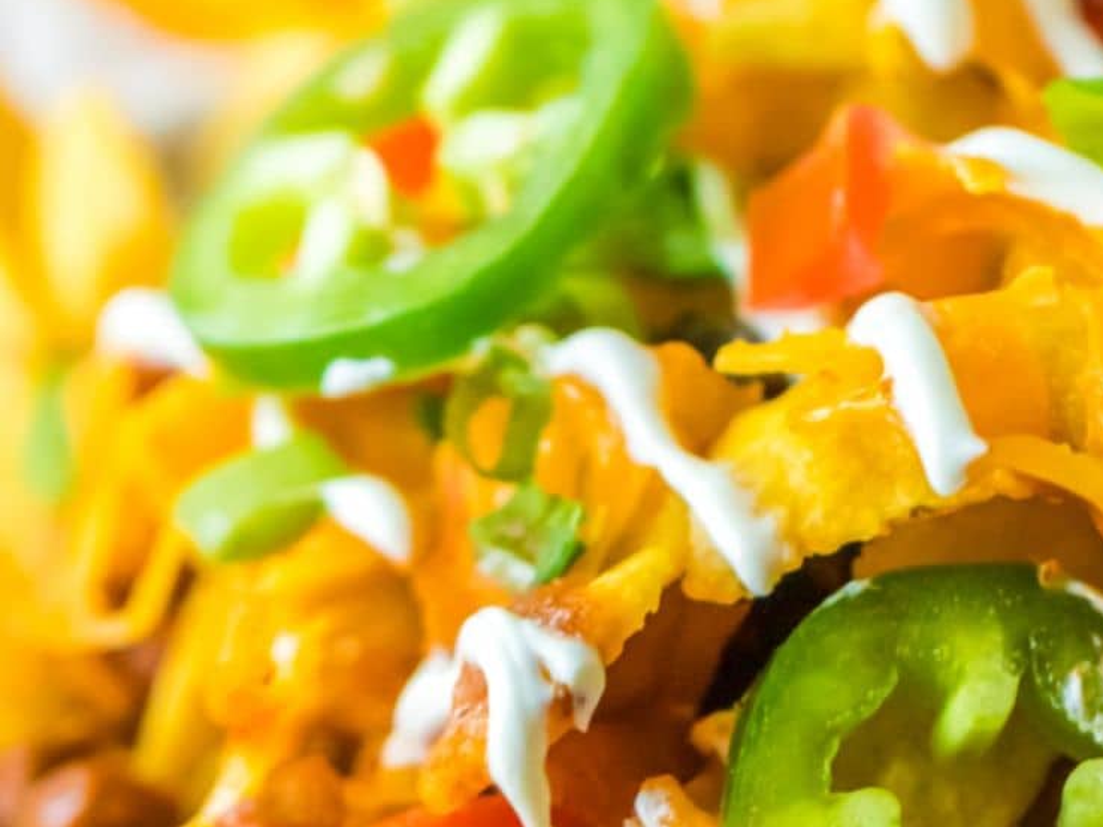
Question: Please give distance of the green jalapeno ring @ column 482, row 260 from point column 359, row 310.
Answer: 0.8 centimeters

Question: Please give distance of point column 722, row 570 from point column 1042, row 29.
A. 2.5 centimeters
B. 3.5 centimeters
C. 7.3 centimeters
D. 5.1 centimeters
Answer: D

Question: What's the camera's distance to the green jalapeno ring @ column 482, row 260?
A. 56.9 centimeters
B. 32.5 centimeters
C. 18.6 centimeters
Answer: C

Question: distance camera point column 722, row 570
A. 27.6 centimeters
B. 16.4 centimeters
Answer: B

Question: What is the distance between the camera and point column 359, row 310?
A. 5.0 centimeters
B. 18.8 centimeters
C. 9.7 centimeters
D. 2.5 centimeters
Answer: B

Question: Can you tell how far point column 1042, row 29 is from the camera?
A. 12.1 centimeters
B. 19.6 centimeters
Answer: B

